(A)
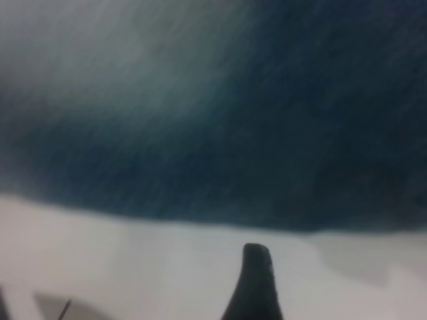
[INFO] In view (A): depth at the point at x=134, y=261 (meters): 0.239
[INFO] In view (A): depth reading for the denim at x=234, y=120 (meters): 0.175
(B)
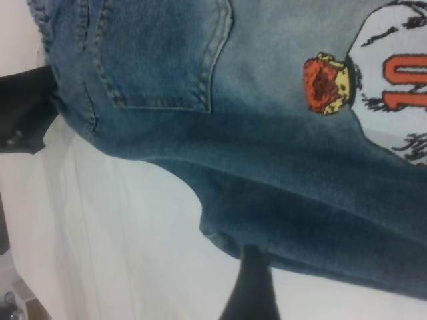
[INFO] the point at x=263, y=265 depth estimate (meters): 0.107
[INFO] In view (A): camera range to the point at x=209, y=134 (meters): 0.184
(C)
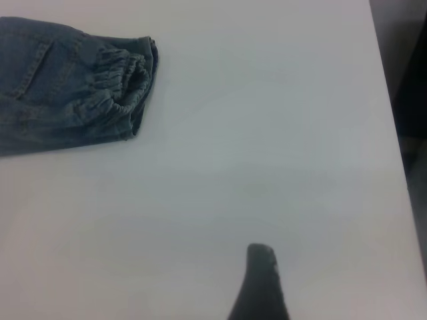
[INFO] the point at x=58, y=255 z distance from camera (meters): 0.441
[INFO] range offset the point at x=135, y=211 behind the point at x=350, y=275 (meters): 0.061
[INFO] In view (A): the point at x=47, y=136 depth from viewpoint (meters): 0.231
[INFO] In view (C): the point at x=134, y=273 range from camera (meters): 0.423
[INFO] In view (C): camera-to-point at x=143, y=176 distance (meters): 0.484
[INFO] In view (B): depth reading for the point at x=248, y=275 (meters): 0.103
